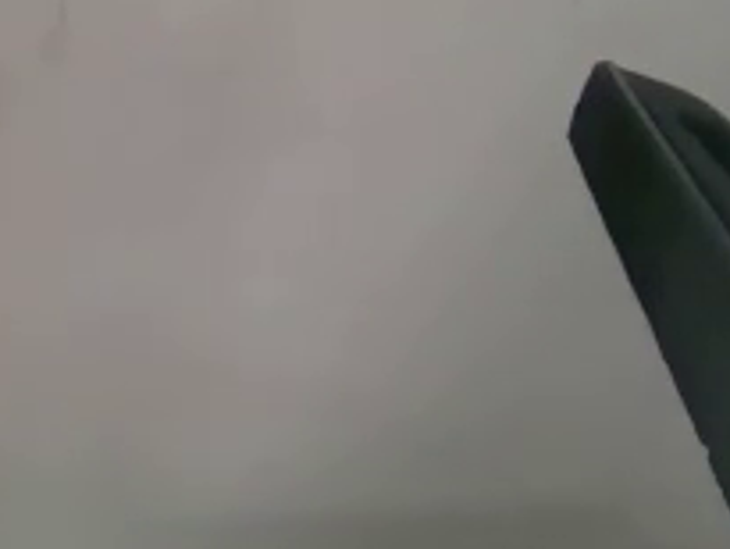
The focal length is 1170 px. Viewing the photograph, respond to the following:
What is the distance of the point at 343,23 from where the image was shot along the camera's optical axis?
32.3 centimetres

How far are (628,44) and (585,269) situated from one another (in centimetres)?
9.2

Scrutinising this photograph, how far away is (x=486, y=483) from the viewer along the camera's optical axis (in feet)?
1.652

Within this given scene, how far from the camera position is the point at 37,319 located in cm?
38.6

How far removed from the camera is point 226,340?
0.411 m

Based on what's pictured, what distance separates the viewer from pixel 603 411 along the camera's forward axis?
47.8 cm

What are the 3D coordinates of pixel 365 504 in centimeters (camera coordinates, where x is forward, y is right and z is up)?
(50.2, -0.3, -9.4)

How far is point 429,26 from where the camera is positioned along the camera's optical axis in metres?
0.330

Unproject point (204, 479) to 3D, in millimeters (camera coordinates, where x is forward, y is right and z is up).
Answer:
(471, -65, -82)

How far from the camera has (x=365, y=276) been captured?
400mm

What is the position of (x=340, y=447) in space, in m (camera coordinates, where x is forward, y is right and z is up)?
(0.470, -0.012, -0.067)

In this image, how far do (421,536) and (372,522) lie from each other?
0.027m

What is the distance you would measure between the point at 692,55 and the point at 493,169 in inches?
2.51

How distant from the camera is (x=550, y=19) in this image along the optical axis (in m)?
0.337

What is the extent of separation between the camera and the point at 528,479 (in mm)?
506
